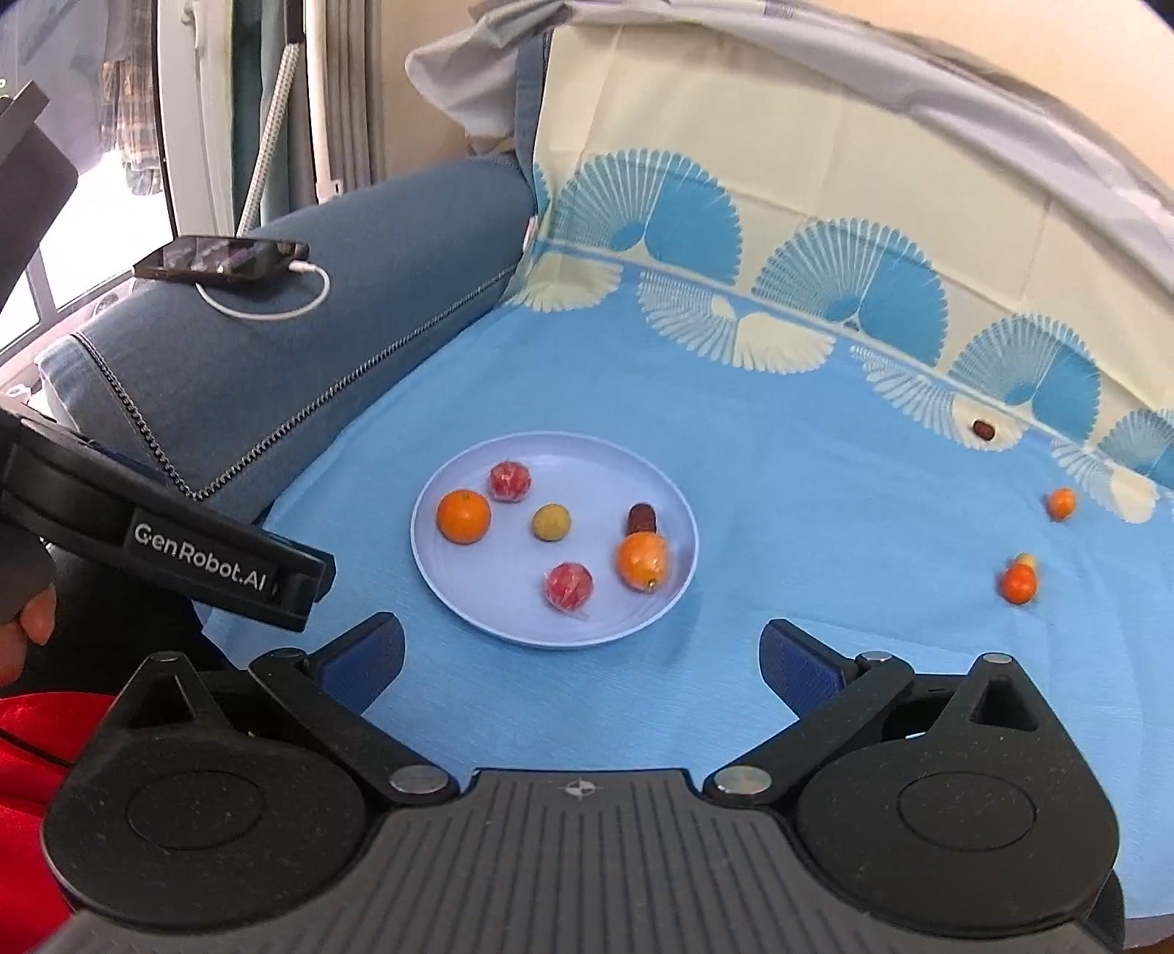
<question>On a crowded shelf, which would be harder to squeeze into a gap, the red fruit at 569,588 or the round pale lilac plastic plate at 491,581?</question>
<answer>The round pale lilac plastic plate.</answer>
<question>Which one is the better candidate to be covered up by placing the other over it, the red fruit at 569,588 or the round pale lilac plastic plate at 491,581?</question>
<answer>The red fruit.</answer>
